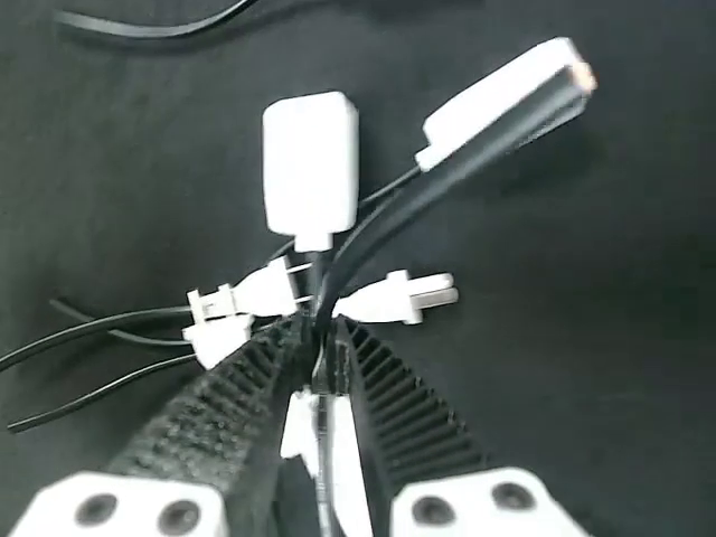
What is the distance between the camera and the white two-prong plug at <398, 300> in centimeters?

Looks like 18.8 cm.

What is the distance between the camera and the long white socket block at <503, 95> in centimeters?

Looks like 17.2 cm.

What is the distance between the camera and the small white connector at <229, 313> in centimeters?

Looks like 20.5 cm.

